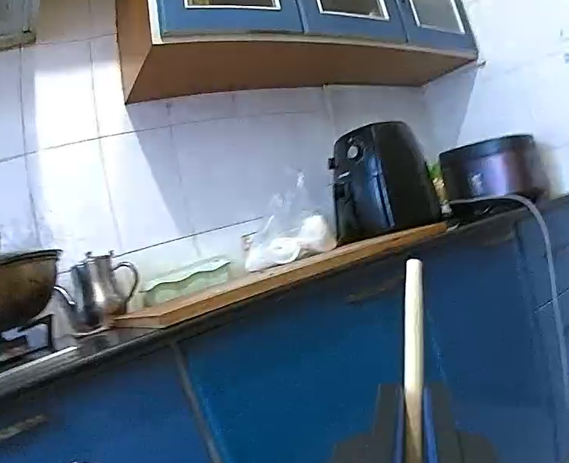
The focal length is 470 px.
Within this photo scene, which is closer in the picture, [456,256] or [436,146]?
[456,256]

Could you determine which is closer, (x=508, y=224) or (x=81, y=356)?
(x=81, y=356)

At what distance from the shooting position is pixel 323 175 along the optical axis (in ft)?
3.89

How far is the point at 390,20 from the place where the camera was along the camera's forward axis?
1.22 metres

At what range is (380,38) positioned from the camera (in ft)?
3.91

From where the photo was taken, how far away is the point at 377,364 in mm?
776

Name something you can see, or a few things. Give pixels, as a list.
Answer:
- pale chopstick (413, 319)

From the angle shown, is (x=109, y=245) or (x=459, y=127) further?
(x=459, y=127)

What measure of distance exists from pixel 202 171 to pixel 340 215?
0.39 metres

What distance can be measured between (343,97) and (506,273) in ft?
2.66

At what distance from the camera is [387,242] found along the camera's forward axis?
810 millimetres

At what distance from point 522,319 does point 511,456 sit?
0.34m

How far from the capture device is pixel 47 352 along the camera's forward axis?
0.69 m

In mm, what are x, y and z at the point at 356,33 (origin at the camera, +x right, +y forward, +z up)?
(163, 1148, 525)

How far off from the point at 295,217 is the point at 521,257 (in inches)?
22.19

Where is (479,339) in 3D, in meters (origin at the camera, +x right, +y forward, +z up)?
(0.414, 0.919, -0.231)

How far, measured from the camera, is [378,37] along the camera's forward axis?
1.19 meters

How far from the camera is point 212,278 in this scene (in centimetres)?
109.4
